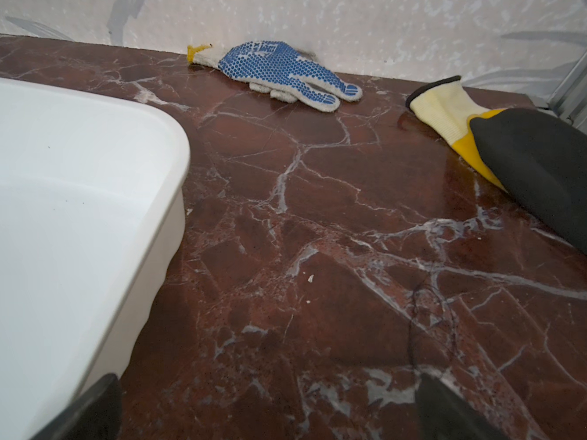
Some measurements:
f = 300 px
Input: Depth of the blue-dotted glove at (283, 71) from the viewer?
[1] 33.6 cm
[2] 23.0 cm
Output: [1]
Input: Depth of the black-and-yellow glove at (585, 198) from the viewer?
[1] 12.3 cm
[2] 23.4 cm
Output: [2]
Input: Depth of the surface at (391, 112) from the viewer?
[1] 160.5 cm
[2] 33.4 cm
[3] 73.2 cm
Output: [2]
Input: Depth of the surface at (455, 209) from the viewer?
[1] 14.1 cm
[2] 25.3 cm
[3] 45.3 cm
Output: [2]
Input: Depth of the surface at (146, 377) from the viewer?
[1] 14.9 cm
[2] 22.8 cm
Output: [1]
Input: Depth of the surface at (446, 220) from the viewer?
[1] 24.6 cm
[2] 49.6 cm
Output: [1]
